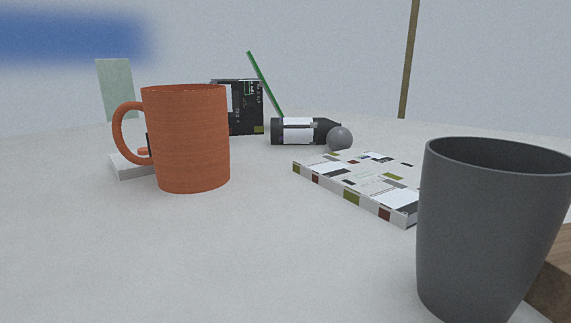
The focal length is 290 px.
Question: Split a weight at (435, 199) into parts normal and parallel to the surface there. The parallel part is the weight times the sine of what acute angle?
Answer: ~88 deg

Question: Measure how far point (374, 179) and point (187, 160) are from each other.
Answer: ~20.8 cm

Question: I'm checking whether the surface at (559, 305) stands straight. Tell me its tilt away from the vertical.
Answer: ~0 deg

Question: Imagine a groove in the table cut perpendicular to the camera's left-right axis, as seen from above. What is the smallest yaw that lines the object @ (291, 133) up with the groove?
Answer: ~90 deg

